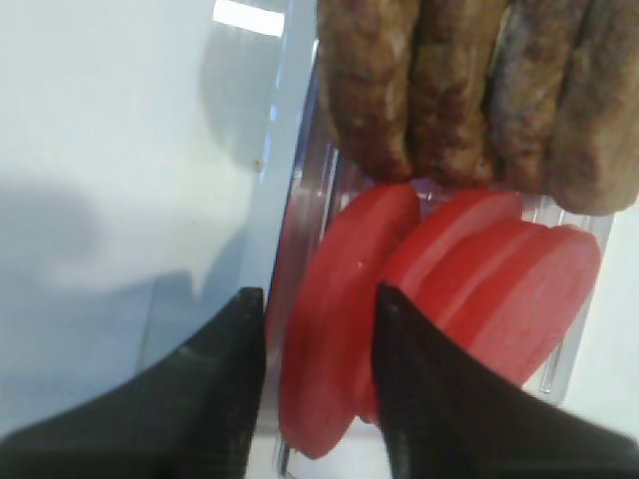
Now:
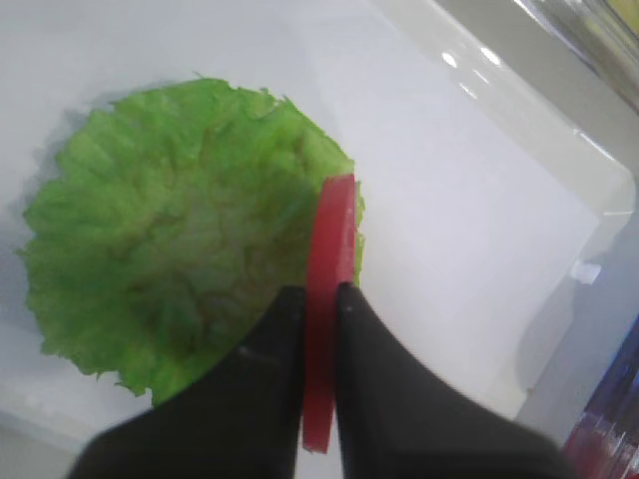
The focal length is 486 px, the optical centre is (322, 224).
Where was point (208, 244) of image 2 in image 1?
out of view
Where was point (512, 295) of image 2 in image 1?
[147, 23]
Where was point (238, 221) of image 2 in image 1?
out of view
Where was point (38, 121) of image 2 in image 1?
out of view
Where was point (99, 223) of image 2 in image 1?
out of view
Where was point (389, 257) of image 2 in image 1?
out of view
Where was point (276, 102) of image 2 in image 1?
out of view
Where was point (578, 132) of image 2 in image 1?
out of view
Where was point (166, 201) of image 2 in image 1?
out of view
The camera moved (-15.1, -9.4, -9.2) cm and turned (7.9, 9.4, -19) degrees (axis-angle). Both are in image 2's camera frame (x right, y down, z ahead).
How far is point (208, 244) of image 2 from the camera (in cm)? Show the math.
Match in image 1: out of view, so can't triangulate
Estimated depth ≈ 17.4 cm
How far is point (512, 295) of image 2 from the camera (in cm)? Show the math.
Match in image 1: (147, 23)
Lens distortion: small
Without the rotation = (147, 23) rotated by (-7.9, -9.4, 19) degrees = (132, 28)
Parallax in x = 132 − 512 = -380 px
Pixels from centre = 132 − 322 = -190 px
Depth = (focal length × move right − pixels from centre × move ahead) ÷ parallax = (486 × (-15.1) − (-190) × (-9.2)) ÷ (-380) = (-7338.6 − 1748) ÷ (-380) = -9086.6 ÷ (-380) = 23.9 cm
